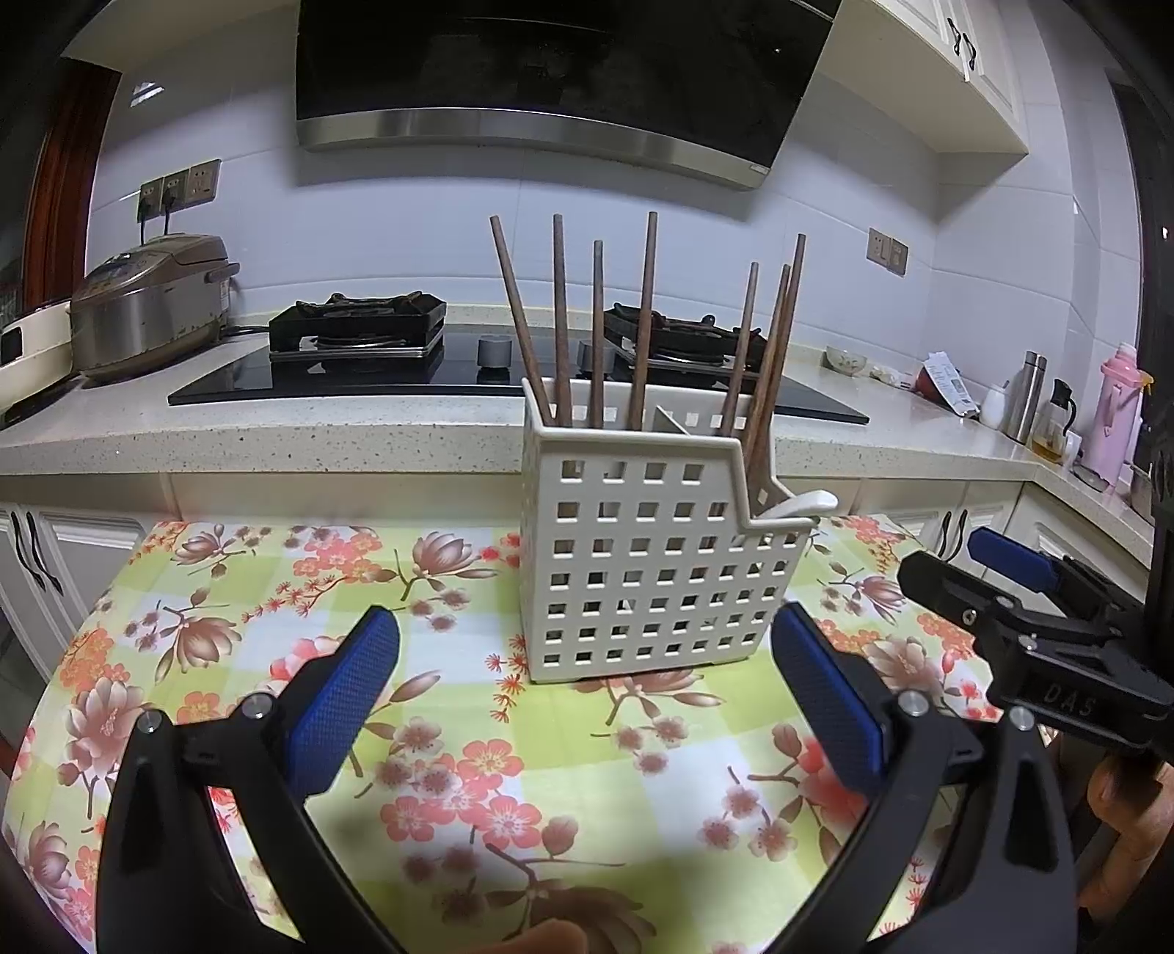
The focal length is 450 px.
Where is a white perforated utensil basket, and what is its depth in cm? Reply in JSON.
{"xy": [650, 564], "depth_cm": 20.3}
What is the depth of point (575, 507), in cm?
18.4
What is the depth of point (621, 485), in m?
0.181
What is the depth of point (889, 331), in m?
1.039
